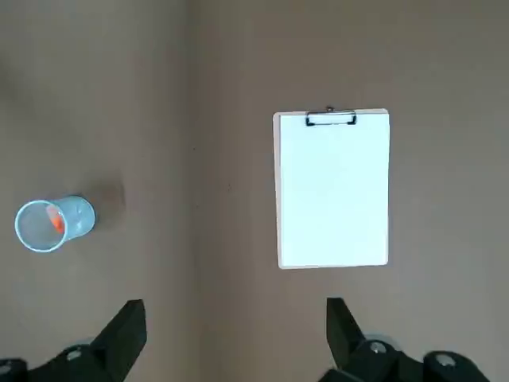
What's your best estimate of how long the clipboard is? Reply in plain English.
The span of the clipboard along its longest direction is 31.6 cm.
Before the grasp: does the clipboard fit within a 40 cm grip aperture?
yes
